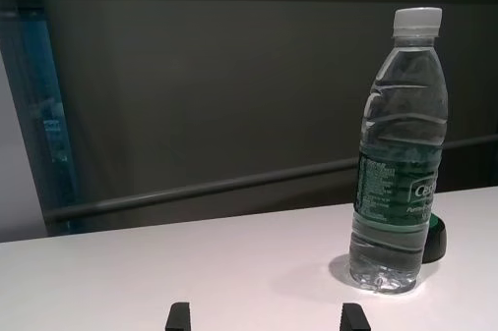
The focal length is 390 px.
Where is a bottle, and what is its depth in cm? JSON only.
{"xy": [403, 132], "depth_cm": 28.1}
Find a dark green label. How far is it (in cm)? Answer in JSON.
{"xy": [394, 193], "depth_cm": 29.8}
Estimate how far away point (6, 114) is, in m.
0.421
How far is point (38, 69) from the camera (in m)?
0.683
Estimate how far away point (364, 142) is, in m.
0.305
